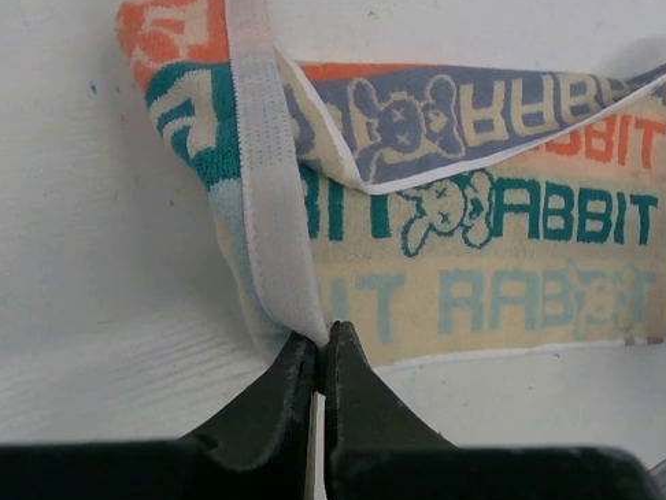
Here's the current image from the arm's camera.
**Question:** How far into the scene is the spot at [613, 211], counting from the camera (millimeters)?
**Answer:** 381 millimeters, roughly.

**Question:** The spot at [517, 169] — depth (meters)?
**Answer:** Roughly 0.339 meters.

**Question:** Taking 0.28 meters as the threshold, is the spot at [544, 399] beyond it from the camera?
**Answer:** Yes.

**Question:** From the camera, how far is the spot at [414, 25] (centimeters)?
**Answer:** It's about 31.7 centimeters away.

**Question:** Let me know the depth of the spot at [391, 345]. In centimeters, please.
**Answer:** The spot at [391, 345] sits about 30.8 centimeters away.

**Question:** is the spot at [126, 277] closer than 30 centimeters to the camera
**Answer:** Yes.

